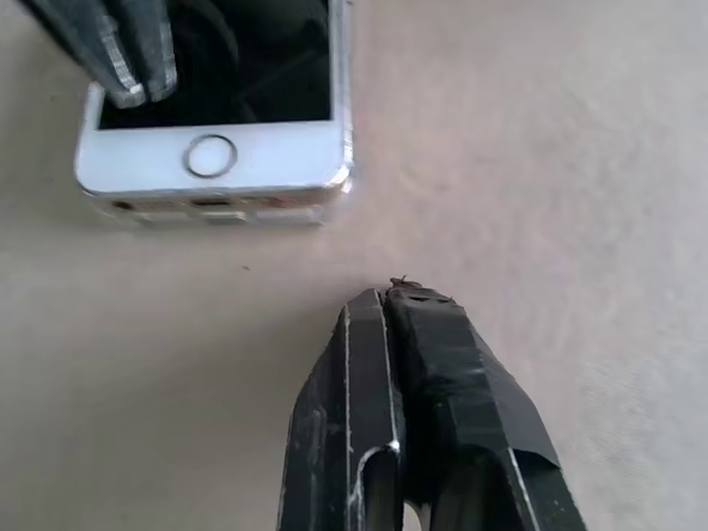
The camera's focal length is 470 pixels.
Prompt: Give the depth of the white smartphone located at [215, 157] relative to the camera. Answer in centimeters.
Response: 9.5

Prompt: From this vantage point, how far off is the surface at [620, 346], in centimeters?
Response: 10.1

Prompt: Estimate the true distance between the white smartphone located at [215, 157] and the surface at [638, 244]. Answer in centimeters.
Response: 9.5

